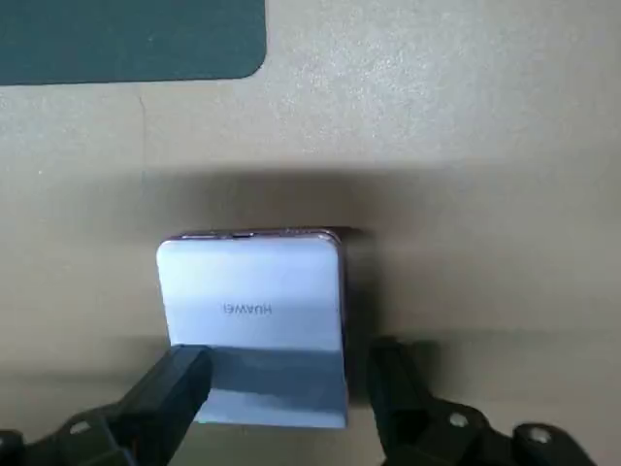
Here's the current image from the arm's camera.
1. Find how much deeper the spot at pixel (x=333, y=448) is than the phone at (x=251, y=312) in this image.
36 millimeters
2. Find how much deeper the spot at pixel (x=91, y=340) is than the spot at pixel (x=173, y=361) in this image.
46 millimeters
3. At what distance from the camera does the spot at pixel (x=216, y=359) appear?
150 millimeters
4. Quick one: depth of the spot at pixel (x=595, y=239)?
146 millimeters
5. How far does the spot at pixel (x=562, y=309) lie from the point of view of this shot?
154 millimeters
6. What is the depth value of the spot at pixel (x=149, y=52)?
142 millimeters
